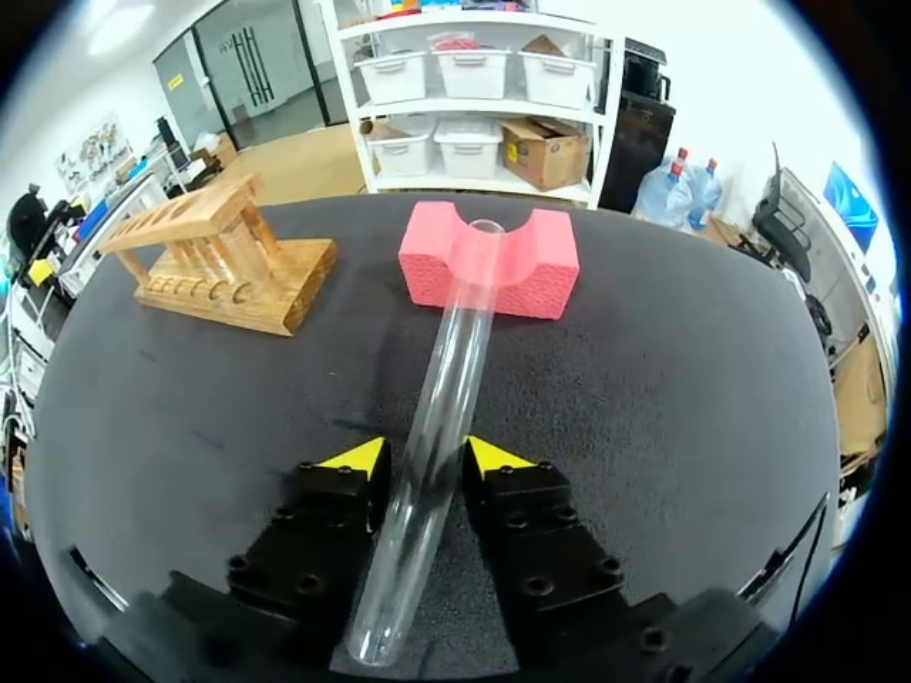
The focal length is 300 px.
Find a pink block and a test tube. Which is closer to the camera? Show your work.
Pink block: at (538, 259), depth ≈ 12.2 cm
Test tube: at (429, 477), depth ≈ 10.1 cm
Compare the depths: 10.1 < 12.2
Closer: test tube
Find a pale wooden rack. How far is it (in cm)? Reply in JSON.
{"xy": [225, 271], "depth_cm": 16.8}
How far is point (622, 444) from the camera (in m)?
0.110
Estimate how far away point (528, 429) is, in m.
0.120
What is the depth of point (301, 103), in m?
2.398
